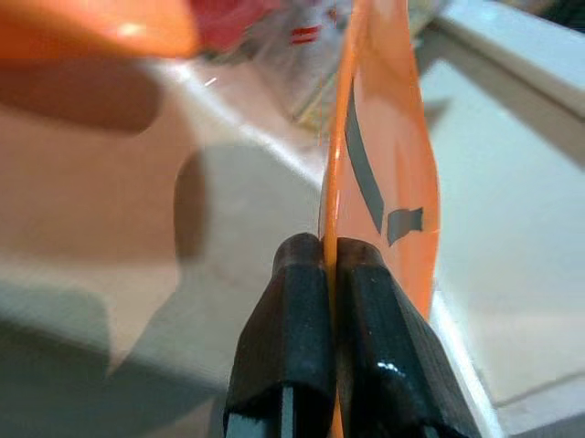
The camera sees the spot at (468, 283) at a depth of eleven inches.
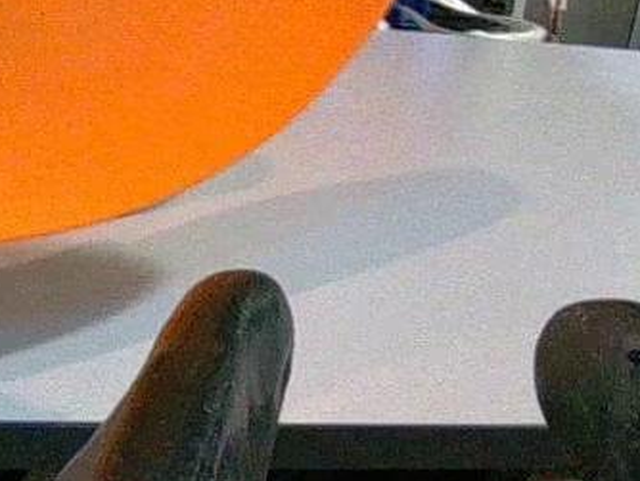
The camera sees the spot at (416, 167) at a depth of sixteen inches.
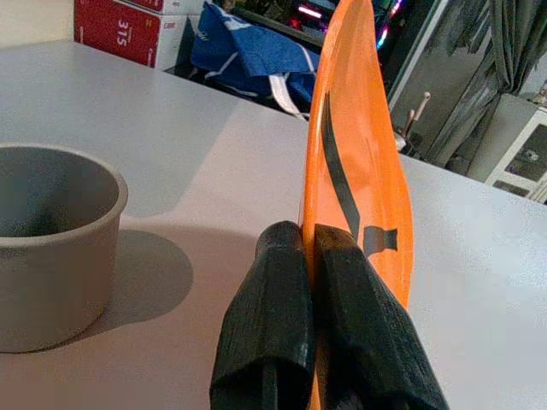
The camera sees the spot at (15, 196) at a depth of seven inches.
